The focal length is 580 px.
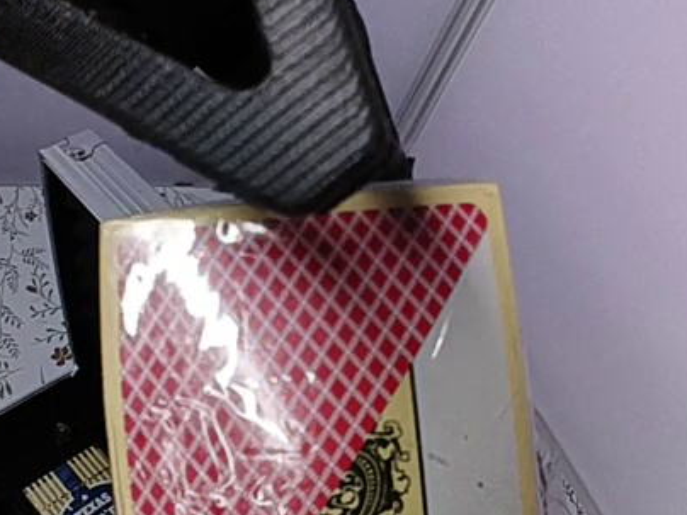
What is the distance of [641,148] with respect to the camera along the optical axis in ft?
1.745

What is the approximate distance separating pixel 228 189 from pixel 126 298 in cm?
3.1

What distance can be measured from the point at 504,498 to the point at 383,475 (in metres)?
0.018

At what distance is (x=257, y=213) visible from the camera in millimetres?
87

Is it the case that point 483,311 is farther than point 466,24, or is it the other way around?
point 466,24

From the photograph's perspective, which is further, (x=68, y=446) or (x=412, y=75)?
(x=412, y=75)

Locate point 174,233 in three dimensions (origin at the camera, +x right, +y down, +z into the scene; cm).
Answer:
(-2.6, -0.4, 8.6)

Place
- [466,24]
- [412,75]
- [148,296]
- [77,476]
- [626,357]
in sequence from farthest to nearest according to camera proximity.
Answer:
1. [412,75]
2. [466,24]
3. [626,357]
4. [77,476]
5. [148,296]

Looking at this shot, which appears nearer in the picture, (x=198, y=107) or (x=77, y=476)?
(x=198, y=107)

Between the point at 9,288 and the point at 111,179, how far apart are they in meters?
0.292

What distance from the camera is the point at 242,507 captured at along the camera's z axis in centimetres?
7.5

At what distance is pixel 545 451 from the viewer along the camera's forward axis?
1.882ft

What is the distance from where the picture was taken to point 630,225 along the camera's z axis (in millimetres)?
545

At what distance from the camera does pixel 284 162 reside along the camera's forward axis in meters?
0.062

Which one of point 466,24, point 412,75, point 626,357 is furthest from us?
point 412,75

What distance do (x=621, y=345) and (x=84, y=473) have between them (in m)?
0.509

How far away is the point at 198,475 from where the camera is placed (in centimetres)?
7.7

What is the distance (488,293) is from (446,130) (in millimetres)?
715

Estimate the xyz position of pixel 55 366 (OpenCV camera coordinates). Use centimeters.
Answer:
(-23.4, 8.5, 42.5)

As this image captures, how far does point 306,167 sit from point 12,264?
516 mm

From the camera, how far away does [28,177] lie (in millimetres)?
607

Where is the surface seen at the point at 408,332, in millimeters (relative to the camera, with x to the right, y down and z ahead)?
(9, 11, 82)

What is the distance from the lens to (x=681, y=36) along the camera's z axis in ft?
1.593
